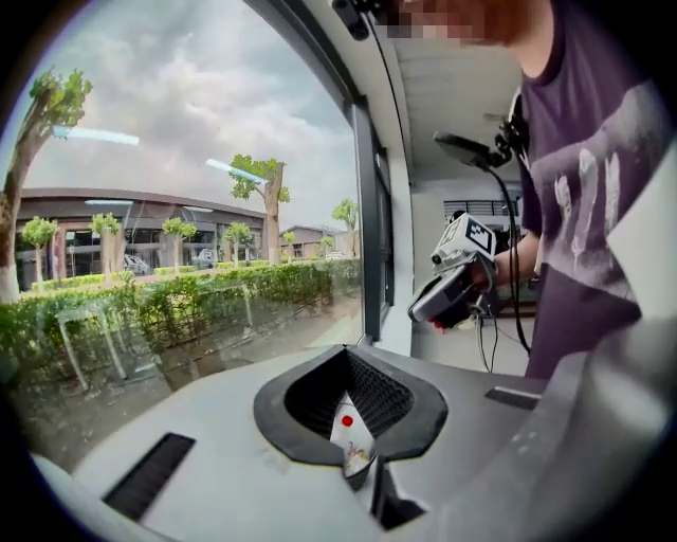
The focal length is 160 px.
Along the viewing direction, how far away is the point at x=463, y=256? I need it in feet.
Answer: About 0.7 ft.
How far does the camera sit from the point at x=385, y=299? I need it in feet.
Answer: Looks like 6.6 ft.
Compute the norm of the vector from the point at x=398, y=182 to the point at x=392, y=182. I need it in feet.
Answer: Straight line: 0.2 ft.
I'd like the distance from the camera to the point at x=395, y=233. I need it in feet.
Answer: Around 6.5 ft.
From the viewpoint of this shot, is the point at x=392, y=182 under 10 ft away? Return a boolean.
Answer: true
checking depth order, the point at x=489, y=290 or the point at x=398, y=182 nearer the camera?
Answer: The nearer one is the point at x=489, y=290.
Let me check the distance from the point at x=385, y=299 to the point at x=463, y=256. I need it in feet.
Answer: Somewhere around 6.2 ft.
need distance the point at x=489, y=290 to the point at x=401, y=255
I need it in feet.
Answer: About 6.1 ft.
